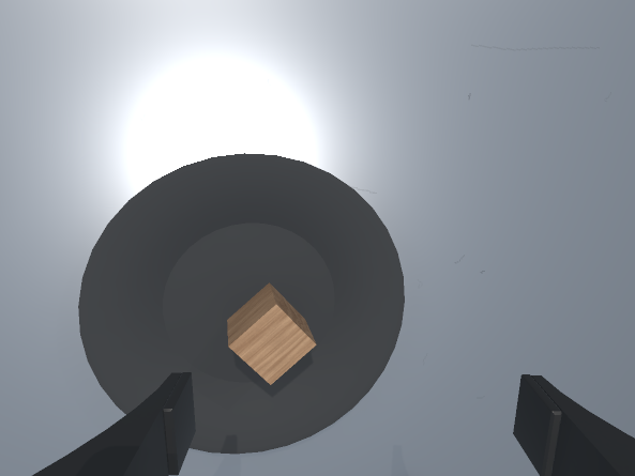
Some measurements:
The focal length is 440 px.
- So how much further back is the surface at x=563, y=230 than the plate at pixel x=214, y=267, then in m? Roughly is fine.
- approximately 0.04 meters
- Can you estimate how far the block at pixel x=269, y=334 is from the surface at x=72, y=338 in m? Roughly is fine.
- approximately 0.10 meters
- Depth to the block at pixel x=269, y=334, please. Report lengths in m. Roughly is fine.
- approximately 0.20 meters
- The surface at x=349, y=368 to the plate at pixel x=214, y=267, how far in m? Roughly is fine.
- approximately 0.09 meters
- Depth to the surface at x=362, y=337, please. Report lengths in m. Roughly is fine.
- approximately 0.23 meters
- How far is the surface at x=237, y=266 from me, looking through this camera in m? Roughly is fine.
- approximately 0.22 meters
